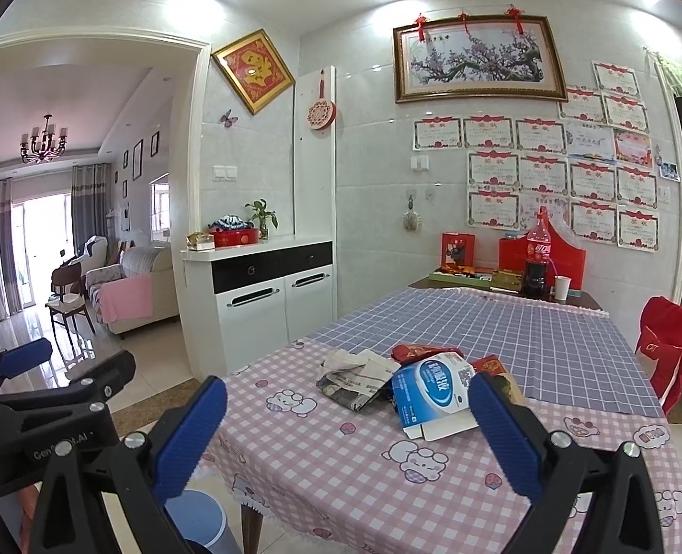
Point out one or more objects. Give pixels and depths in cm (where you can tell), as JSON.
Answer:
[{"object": "light blue bin", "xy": [205, 525]}, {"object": "paper cup", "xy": [562, 288], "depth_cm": 93.1}, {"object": "blue-and-white carton", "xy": [435, 395], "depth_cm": 37.2}, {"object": "red-covered chair", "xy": [669, 352]}, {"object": "cola bottle", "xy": [538, 256], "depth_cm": 95.8}, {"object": "table", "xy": [392, 501], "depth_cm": 24.6}]

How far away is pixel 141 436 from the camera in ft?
0.206

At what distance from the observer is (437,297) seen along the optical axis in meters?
0.996

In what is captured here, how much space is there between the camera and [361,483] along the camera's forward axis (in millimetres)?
275

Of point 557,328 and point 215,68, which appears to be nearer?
point 557,328

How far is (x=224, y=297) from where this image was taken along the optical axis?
125.8 centimetres

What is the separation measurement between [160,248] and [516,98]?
332.0cm

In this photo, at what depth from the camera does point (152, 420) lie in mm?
1232

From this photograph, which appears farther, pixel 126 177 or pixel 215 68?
pixel 126 177

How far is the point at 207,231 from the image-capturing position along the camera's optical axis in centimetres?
136.4

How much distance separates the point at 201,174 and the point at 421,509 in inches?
64.97

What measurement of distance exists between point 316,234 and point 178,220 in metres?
0.895

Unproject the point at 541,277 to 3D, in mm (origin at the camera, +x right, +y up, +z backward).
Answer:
(793, 9, -976)

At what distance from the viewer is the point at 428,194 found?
1.506m

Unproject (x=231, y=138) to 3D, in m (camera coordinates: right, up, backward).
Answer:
(-0.643, 0.822, -1.518)

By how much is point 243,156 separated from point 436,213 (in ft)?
3.834

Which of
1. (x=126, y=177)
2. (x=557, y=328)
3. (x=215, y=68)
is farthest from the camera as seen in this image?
(x=126, y=177)

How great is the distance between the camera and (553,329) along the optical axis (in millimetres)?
666
